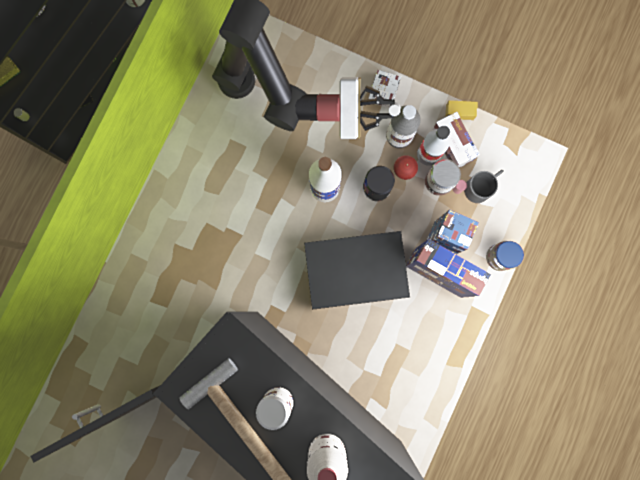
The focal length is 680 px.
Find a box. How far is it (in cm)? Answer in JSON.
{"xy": [448, 270], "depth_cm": 154.6}
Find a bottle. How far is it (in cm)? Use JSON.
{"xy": [434, 146], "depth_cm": 163.1}
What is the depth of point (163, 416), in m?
1.728
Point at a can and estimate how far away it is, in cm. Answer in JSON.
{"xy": [442, 177], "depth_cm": 167.6}
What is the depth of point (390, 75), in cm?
178.7
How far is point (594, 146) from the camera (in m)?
2.543
